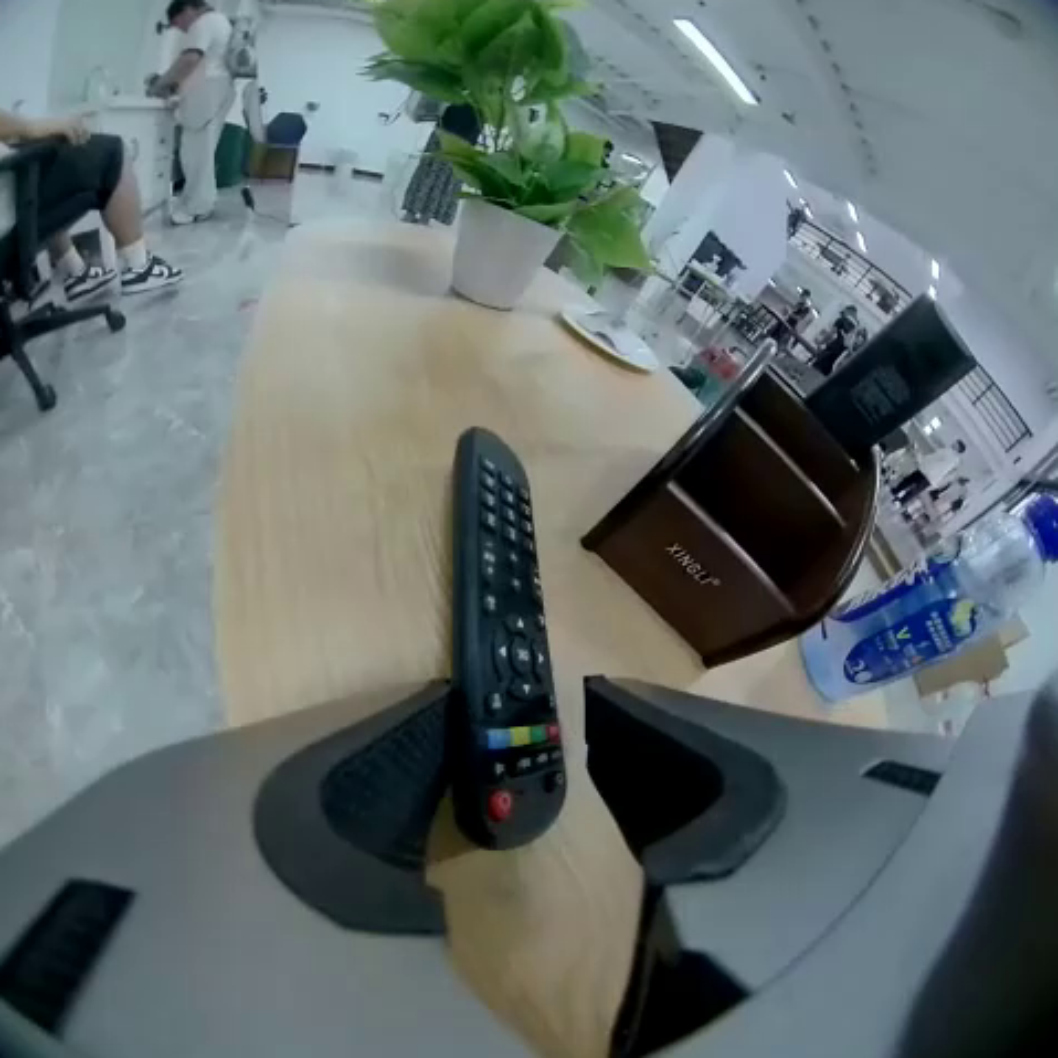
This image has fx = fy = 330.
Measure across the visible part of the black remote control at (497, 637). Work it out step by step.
Actual span ≈ 2.9 cm
Edges: (453, 640), (543, 635)
Apparent span = √((543 - 453)² + (640 - 635)²) = 90 px
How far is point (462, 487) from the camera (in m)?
0.128
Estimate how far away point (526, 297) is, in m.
0.384
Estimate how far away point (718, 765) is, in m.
0.038
